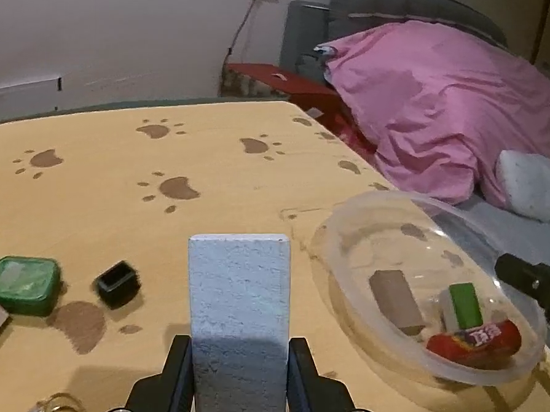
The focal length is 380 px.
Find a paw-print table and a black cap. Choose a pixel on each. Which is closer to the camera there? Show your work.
Paw-print table: pixel (114, 177), depth ≈ 37.5 cm
Black cap: pixel (117, 285), depth ≈ 24.4 cm
Compare the depths: 24.4 < 37.5
Closer to the camera: black cap
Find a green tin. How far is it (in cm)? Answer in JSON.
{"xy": [19, 282], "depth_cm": 23.4}
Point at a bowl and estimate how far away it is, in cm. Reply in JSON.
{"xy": [385, 197], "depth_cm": 35.9}
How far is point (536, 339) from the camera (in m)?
0.243
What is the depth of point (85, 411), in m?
0.195
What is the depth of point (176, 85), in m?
1.675
